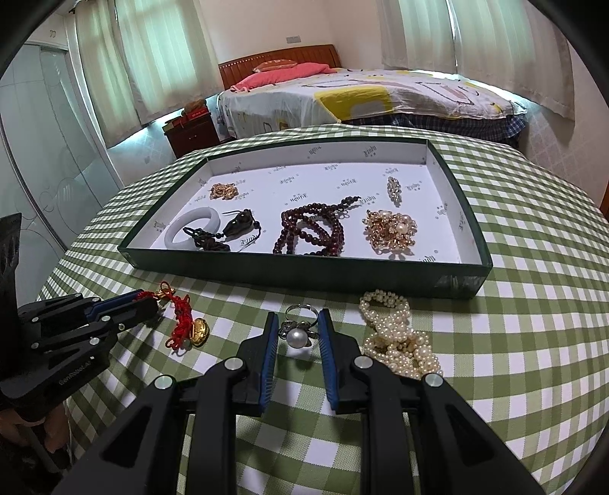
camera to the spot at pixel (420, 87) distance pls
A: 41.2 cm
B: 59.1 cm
B
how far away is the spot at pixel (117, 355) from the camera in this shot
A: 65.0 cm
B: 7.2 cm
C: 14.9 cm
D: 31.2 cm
C
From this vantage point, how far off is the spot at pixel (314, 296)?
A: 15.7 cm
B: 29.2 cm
A
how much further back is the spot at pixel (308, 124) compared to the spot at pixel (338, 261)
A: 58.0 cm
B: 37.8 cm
B
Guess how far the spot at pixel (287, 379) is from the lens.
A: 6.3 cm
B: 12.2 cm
B
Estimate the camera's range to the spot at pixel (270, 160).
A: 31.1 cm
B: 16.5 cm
A
